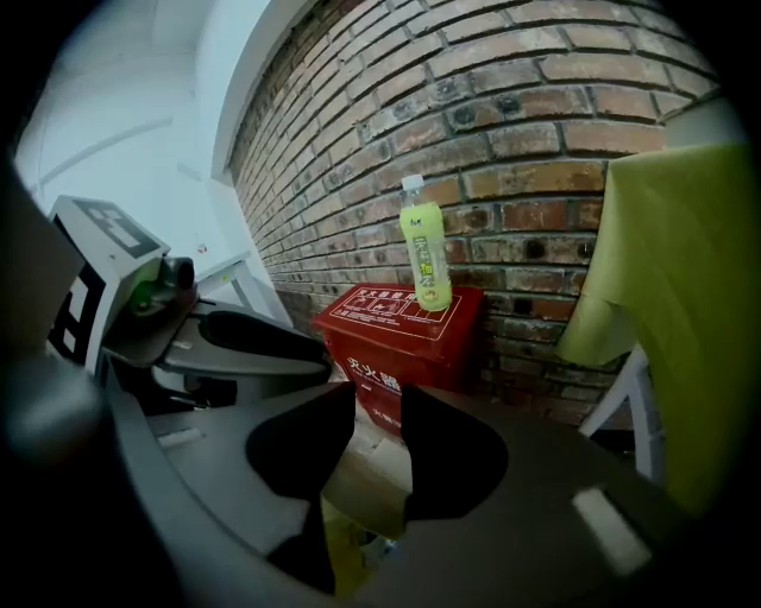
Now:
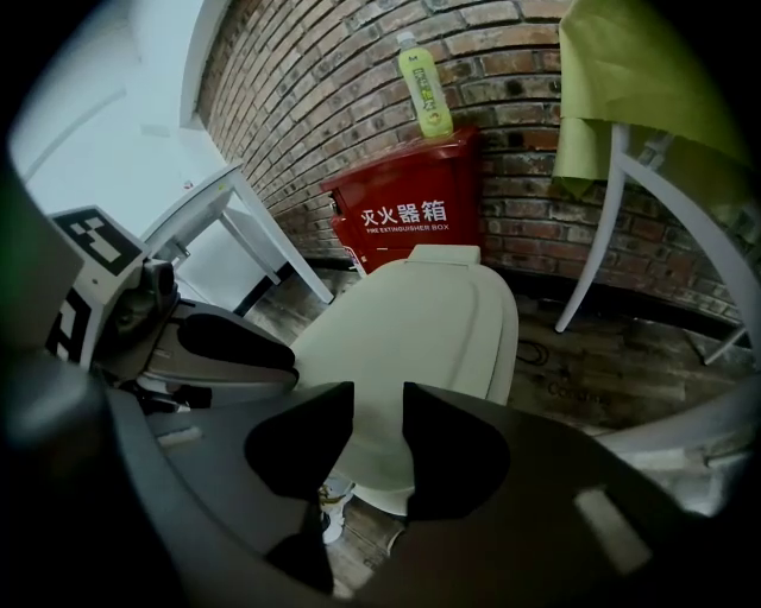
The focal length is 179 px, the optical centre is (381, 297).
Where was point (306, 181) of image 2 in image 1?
[311, 278]
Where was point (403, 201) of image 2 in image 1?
[386, 371]
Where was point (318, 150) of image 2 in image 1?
[323, 258]
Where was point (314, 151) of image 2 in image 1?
[320, 257]
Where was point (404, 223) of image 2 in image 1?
[386, 385]
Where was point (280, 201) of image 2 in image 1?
[287, 281]
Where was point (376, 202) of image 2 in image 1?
[361, 355]
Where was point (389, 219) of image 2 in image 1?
[372, 375]
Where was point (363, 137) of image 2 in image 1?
[365, 264]
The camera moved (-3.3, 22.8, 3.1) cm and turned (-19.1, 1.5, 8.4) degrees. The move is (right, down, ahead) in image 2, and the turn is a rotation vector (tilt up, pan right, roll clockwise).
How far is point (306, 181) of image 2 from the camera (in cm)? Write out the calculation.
Same point in image 1: (311, 278)
Lens distortion: too large to triangulate
Depth by eye ≈ 68.3 cm
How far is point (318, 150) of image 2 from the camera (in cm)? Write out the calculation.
Same point in image 1: (323, 258)
Lens distortion: too large to triangulate
Depth by eye ≈ 53.1 cm
